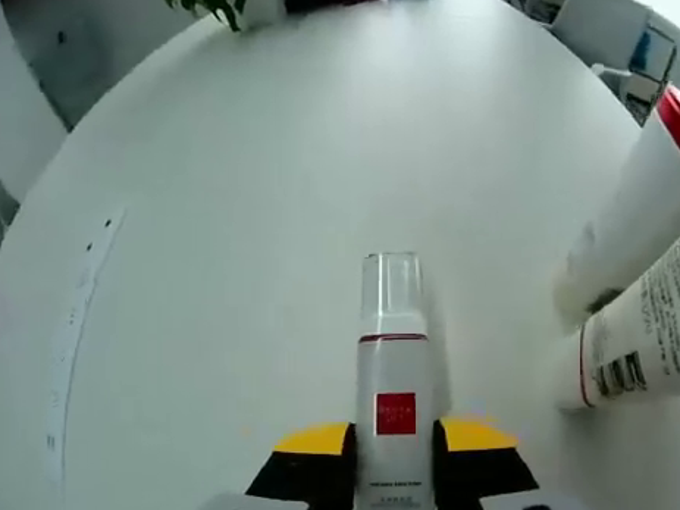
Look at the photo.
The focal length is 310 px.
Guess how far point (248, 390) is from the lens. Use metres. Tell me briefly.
From the viewpoint of this photo, point (248, 390) is 0.154 m away.

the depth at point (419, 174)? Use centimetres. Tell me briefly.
The depth of point (419, 174) is 21.3 cm.

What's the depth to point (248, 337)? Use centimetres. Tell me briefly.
The distance from the camera to point (248, 337) is 17.0 cm.

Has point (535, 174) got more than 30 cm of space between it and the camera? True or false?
False

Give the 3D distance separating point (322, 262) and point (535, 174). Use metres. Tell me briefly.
Point (322, 262) and point (535, 174) are 0.172 m apart.

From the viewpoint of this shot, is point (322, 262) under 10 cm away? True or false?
False

